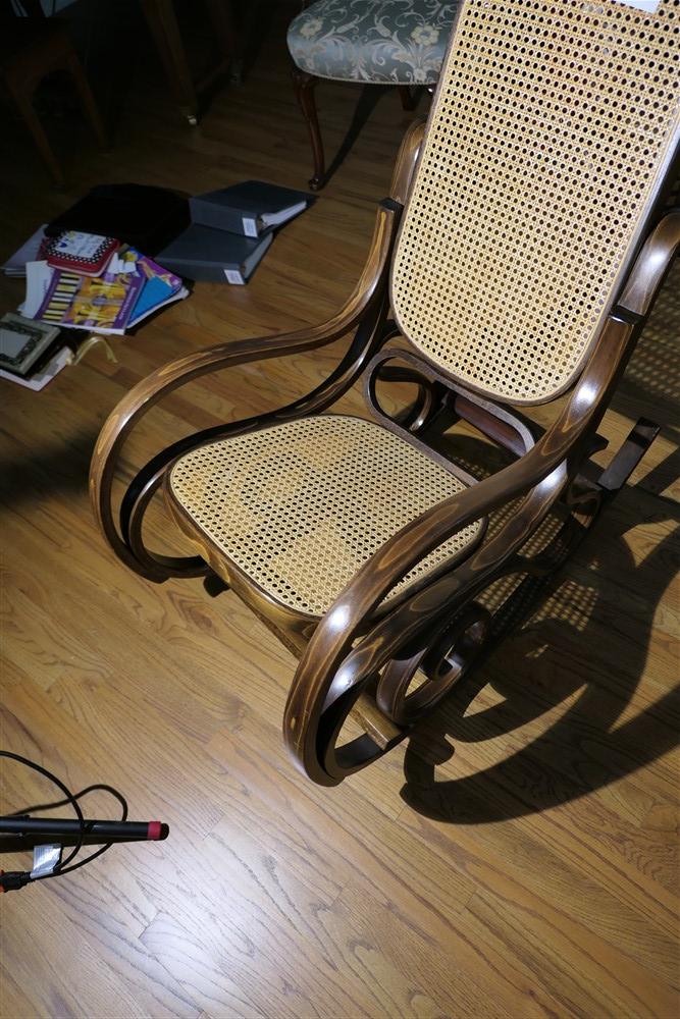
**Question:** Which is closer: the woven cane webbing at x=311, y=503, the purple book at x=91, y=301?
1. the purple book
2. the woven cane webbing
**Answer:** 2

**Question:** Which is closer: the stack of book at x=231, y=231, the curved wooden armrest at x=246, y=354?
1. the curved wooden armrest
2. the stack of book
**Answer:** 1

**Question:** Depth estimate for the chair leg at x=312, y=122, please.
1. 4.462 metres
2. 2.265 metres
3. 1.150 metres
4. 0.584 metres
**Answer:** 2

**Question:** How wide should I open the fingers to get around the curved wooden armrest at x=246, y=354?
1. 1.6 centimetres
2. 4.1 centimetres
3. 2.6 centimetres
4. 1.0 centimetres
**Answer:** 2

